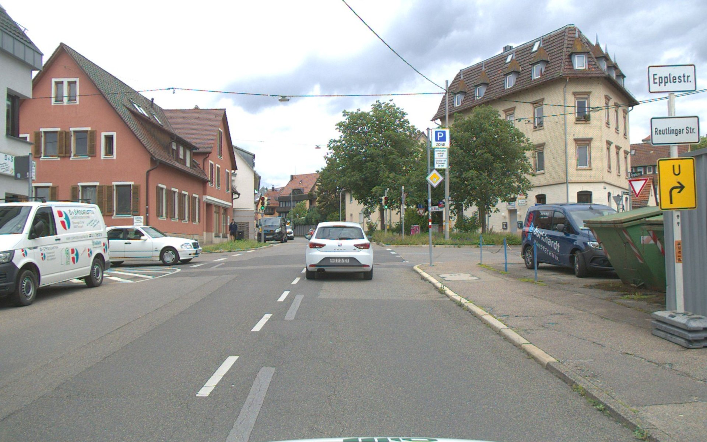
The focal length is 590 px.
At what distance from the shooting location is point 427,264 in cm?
1966

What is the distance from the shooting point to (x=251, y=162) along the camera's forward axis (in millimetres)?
63112

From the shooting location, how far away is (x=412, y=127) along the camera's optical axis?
49.4m

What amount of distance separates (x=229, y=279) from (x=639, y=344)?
10.9m

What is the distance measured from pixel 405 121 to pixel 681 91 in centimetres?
4109

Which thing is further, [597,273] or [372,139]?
[372,139]

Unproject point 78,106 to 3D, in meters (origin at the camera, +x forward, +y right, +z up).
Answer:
(30.93, -14.57, 5.50)

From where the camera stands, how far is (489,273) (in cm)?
1597

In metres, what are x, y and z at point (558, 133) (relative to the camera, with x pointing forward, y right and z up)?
(44.24, 14.81, 5.92)

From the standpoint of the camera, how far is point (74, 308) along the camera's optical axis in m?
10.8

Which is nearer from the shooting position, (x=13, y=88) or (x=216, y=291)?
(x=216, y=291)

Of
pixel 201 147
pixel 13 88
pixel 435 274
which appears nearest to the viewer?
pixel 435 274

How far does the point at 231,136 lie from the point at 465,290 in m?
36.3

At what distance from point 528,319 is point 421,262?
40.8 feet

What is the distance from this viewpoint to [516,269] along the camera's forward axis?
16.7 meters

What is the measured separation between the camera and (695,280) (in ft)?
24.6

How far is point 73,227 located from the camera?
1320 centimetres

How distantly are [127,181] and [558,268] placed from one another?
22.5 m

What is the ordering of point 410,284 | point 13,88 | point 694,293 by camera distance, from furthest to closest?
point 13,88 > point 410,284 > point 694,293

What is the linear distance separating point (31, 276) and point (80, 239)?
6.77 ft

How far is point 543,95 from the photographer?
150 feet

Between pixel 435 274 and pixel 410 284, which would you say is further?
pixel 435 274

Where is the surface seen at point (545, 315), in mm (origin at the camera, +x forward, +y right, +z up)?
(9007, 2813, -1420)
